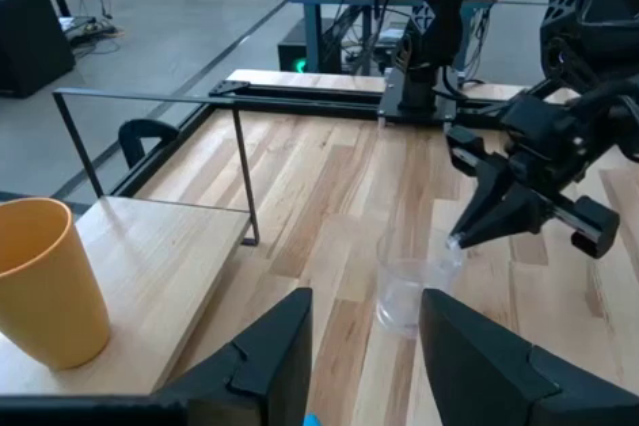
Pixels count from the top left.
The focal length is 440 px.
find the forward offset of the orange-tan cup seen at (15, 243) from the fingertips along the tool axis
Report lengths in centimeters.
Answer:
20.9 cm.
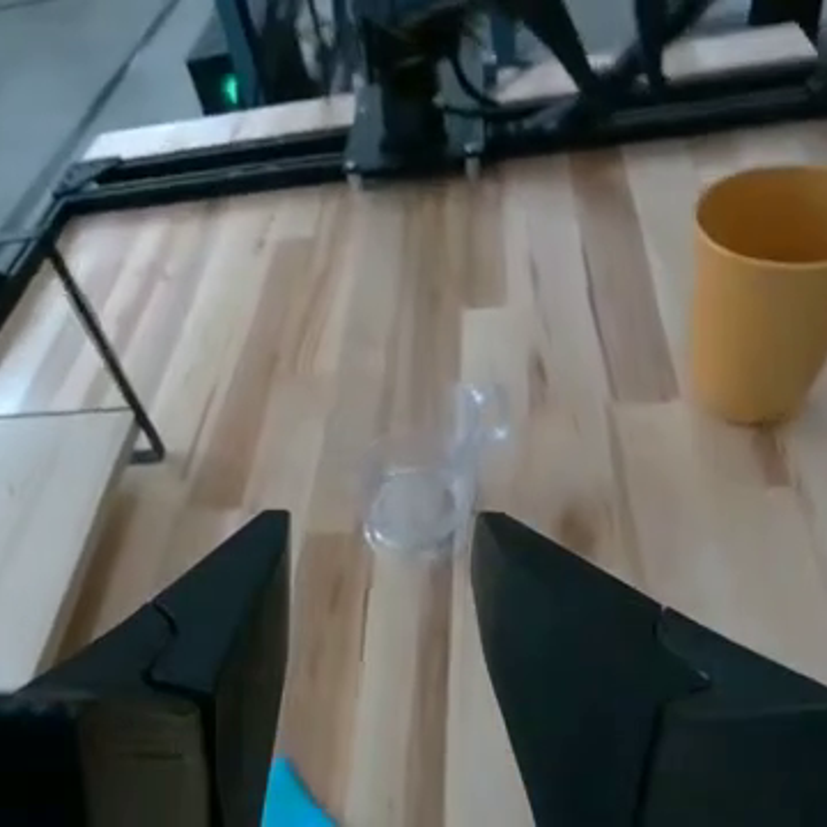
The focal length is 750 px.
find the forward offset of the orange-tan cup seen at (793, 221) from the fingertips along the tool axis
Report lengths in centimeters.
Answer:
30.8 cm.
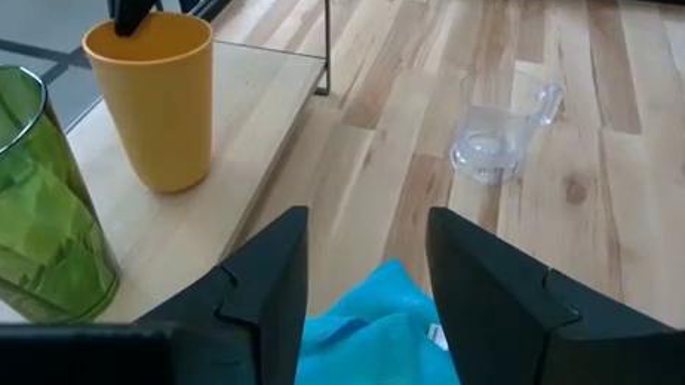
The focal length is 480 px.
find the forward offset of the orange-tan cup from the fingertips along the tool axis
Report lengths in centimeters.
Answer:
20.6 cm.
